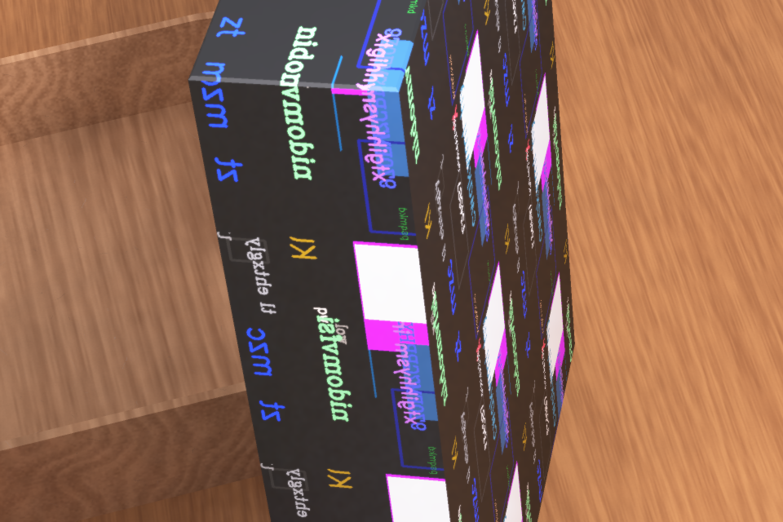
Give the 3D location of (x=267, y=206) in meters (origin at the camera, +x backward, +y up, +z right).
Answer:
(-0.686, 0.014, -0.031)

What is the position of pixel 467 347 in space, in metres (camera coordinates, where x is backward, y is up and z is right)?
(-0.766, -0.025, 0.022)

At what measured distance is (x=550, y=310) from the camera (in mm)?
917

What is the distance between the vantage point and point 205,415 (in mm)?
923

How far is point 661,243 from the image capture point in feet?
3.33

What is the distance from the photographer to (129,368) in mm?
989

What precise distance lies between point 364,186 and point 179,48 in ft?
1.37

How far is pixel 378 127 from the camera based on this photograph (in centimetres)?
66.0

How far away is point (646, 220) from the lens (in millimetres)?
1025

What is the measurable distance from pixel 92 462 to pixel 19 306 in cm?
11.5

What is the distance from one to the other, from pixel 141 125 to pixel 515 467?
292mm

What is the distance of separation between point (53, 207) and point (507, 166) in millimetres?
298

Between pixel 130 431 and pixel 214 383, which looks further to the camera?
pixel 214 383

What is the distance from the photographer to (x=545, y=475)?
930 millimetres

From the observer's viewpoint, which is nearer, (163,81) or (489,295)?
(489,295)

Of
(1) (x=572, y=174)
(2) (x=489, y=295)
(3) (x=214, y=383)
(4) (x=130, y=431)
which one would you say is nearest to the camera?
(2) (x=489, y=295)

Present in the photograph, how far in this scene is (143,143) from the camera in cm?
108.2

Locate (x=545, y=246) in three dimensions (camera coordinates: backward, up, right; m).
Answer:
(-0.895, 0.005, 0.051)

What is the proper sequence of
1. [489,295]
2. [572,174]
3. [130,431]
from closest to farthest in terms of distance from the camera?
[489,295] → [130,431] → [572,174]

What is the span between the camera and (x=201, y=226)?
41.03 inches

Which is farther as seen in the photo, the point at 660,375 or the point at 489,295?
the point at 660,375

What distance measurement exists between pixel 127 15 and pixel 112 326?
19.2 cm

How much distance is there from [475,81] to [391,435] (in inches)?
3.96
